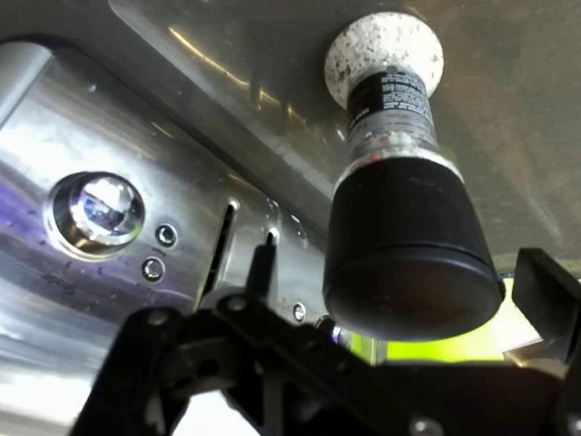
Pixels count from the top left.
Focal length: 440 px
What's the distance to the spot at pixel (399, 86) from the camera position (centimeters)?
The spot at pixel (399, 86) is at a depth of 20.4 cm.
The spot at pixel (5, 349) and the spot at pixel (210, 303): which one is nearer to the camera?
Comparing how far the spot at pixel (5, 349) and the spot at pixel (210, 303) are from the camera, the nearer is the spot at pixel (5, 349).
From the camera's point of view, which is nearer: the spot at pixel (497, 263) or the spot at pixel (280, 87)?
When the spot at pixel (497, 263) and the spot at pixel (280, 87) are compared by distance to the camera, the closer is the spot at pixel (280, 87).
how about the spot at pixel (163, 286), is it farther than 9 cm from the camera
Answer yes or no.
Yes
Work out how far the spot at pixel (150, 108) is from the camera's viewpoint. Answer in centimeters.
From the viewpoint of this photo, the spot at pixel (150, 108) is 24.3 cm away.
